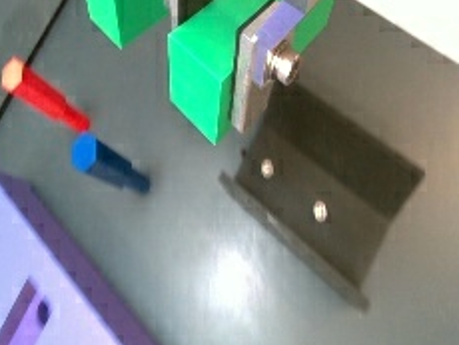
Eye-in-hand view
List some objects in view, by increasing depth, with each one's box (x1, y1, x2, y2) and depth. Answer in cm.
- purple plastic block: [251, 2, 303, 86]; 12.1 cm
- blue plastic peg: [72, 132, 150, 193]; 21.8 cm
- red plastic peg: [2, 56, 90, 132]; 25.0 cm
- black metal bracket: [220, 84, 423, 309]; 26.2 cm

